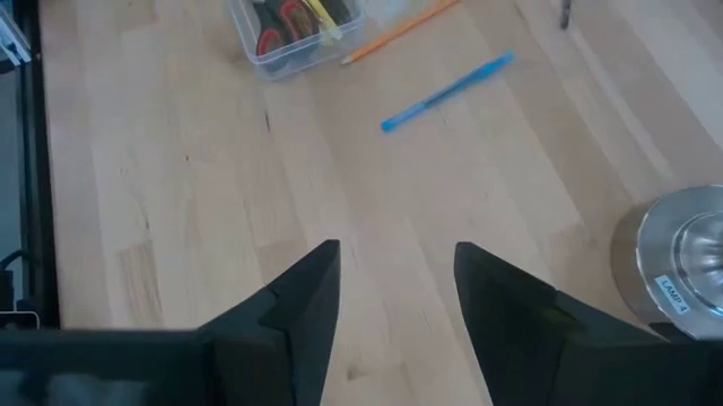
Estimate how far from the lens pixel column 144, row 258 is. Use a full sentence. The distance from the camera to pixel column 144, row 258 is 339 millimetres.
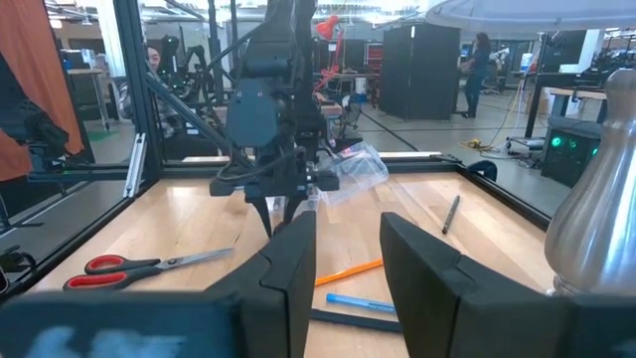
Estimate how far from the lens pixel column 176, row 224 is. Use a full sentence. The distance from the camera to pixel column 176, row 224 is 536 millimetres.
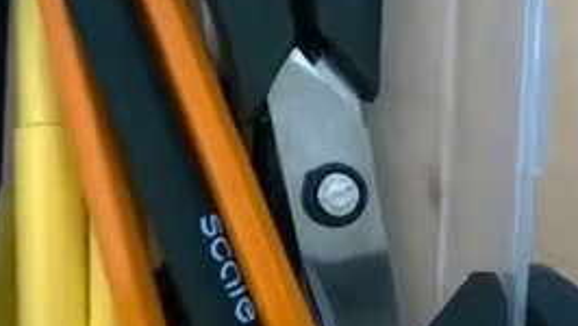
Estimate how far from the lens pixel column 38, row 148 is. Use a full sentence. The distance from the camera to pixel column 38, row 148 is 113 millimetres.
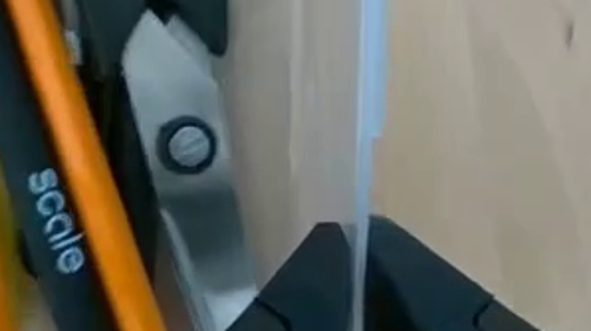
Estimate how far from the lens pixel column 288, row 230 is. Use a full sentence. The distance from the camera to pixel column 288, row 230 is 125 millimetres.
